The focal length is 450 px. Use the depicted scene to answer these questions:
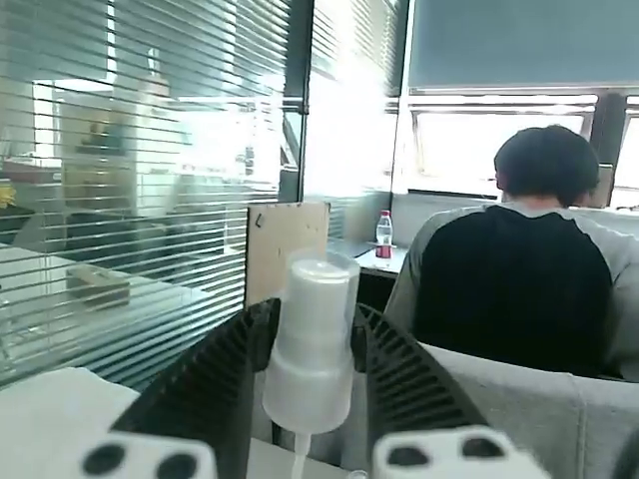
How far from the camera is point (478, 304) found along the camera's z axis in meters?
0.82

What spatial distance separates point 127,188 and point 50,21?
0.31 m

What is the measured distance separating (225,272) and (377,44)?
47.19 inches

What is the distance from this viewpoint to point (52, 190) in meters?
0.78

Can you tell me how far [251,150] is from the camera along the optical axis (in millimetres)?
1218

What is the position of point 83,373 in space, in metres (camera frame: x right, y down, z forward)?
(-0.387, 0.209, 0.706)

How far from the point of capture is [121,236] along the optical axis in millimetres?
907

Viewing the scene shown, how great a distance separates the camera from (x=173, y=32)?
95.3cm

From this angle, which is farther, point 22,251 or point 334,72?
point 334,72

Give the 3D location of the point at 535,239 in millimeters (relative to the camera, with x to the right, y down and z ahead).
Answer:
(363, -2, 801)

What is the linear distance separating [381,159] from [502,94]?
0.63 m

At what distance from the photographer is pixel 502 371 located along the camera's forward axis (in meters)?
0.48

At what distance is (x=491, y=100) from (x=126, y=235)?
69.34 inches

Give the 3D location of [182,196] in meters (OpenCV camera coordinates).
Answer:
(-0.339, -0.100, 1.027)

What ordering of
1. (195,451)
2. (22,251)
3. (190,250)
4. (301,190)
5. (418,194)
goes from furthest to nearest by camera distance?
(418,194) → (301,190) → (190,250) → (22,251) → (195,451)

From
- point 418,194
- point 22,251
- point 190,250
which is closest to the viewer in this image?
point 22,251

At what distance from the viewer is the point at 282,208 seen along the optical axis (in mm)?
1311

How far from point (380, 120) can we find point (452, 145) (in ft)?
1.40

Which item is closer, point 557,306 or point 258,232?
point 557,306

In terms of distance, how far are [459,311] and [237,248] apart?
626 mm

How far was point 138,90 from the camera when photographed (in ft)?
2.94

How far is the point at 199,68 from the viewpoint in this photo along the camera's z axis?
1.02 metres

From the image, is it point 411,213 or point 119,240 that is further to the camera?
point 411,213
